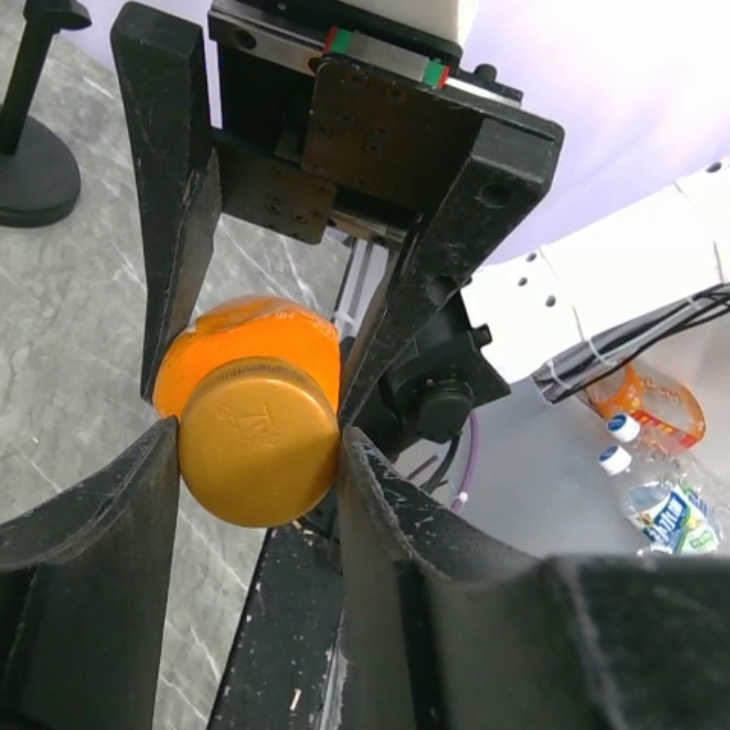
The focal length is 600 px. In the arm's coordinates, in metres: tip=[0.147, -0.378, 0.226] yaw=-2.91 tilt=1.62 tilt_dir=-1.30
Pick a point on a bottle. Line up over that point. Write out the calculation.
Bottle: at (247, 380)
Spot straight below the gripper: (263, 438)
Offset right in the picture ≈ -0.013 m
Offset up in the picture ≈ 0.003 m
Picture right, in the arm's axes = (cos(yaw), sin(yaw)) = (cos(-2.91), sin(-2.91)) = (-0.973, -0.230)
Picture up, in the arm's axes = (-sin(yaw), cos(yaw)) = (0.230, -0.973)
Move = offset right × picture right + offset up × picture up = -0.013 × (-0.973, -0.230) + 0.003 × (0.230, -0.973) = (0.013, 0.000) m
Goal = tip + move = (0.147, -0.378) + (0.013, 0.000) = (0.160, -0.378) m
Length of the move = √(0.013² + 0.000²) = 0.013 m
Lined up before the move (within 0.02 m)? 0.013 < 0.02, so yes
